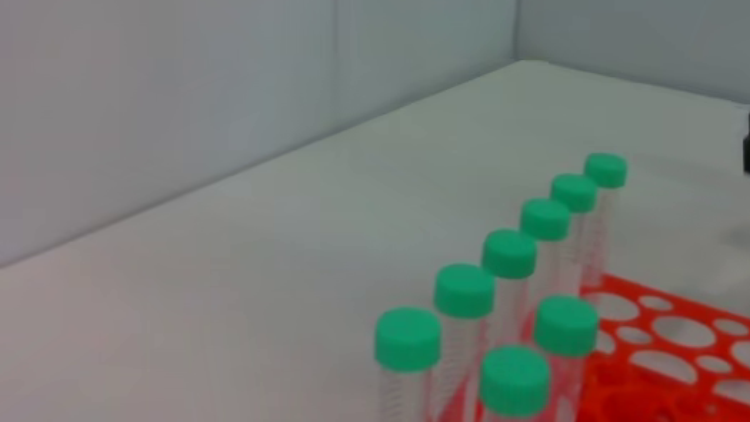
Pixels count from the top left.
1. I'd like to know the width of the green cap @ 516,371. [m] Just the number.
0.020
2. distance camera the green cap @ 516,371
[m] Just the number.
0.257
